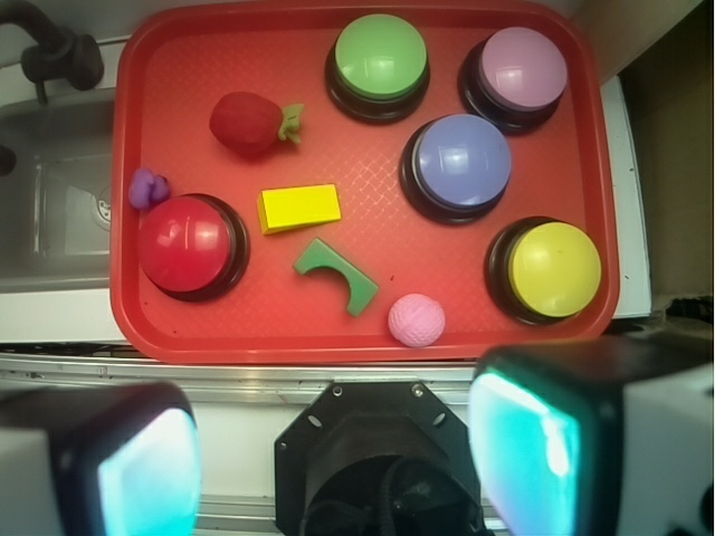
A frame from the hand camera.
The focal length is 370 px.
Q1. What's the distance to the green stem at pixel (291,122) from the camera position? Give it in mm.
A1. Looks like 281 mm.

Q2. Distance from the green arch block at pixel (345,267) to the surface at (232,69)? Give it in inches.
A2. Looks like 7.8 in.

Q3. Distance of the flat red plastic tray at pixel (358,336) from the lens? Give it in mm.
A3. I'd say 292 mm.

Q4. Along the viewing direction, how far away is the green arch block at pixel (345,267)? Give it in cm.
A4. The camera is 28.3 cm from the green arch block at pixel (345,267).

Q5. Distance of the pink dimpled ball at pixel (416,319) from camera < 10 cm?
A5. no

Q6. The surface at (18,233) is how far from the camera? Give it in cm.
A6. I'd estimate 30.0 cm.

